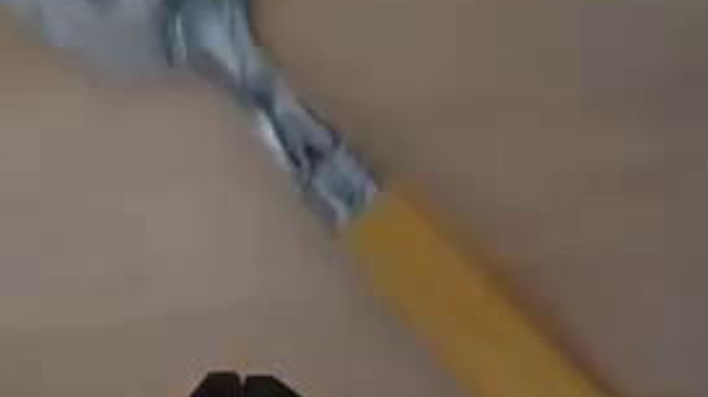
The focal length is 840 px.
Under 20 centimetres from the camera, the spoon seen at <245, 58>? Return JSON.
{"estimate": true}
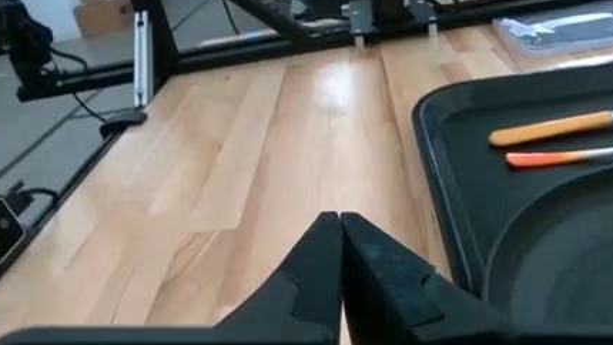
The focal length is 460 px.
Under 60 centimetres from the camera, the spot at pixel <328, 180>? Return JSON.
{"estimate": true}
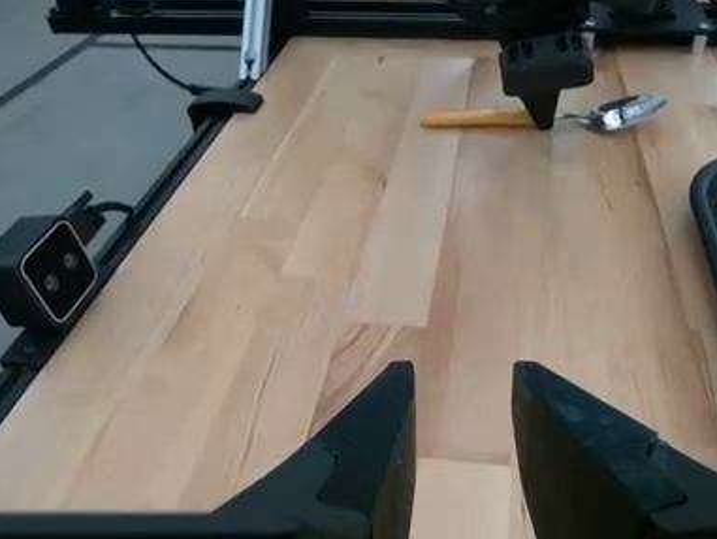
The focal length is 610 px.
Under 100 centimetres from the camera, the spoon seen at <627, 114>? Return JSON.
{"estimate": true}
